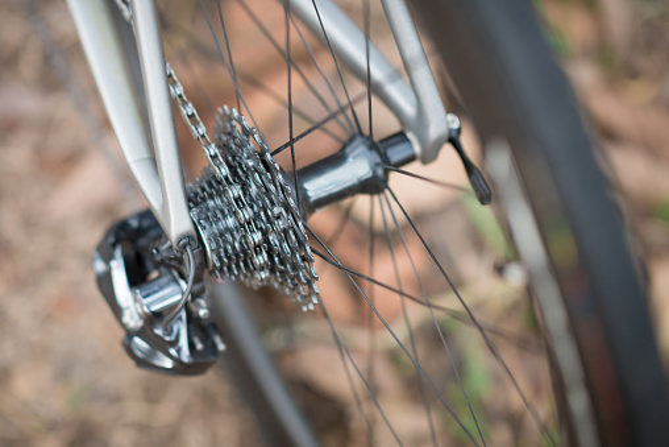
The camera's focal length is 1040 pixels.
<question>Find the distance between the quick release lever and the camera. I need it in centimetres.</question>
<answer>60.6cm</answer>
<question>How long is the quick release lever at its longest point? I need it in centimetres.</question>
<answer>5.6cm</answer>
